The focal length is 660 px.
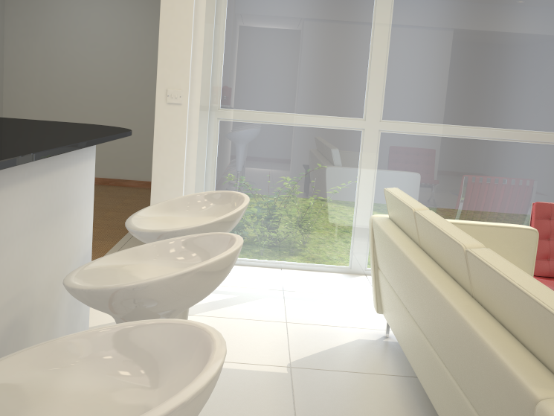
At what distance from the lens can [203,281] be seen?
1.50 metres

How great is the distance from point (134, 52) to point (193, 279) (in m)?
8.18

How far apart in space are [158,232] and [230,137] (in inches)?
126

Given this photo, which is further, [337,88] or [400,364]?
[337,88]

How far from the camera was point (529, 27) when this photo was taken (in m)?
5.21

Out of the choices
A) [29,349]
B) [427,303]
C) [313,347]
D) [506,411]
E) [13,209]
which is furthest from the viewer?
[313,347]

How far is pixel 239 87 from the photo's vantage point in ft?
17.2

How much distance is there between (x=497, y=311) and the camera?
2072 millimetres

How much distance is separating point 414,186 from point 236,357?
2494 mm

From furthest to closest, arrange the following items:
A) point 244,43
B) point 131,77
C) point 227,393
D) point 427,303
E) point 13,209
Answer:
1. point 131,77
2. point 244,43
3. point 227,393
4. point 427,303
5. point 13,209

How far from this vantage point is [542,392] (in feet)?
5.15

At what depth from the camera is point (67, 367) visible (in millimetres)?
1093

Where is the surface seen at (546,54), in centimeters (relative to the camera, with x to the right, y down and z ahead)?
(211, -120, 524)

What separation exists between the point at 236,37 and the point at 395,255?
267 centimetres

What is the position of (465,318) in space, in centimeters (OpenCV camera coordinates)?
(59, 34, 210)

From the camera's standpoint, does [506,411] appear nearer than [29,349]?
No

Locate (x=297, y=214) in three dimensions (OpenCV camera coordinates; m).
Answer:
(0.17, 0.05, 5.41)

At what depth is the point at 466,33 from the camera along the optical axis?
5205mm

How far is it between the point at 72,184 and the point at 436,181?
12.5 feet

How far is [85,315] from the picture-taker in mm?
2451

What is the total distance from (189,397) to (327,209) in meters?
4.65

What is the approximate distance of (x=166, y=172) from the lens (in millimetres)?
5176
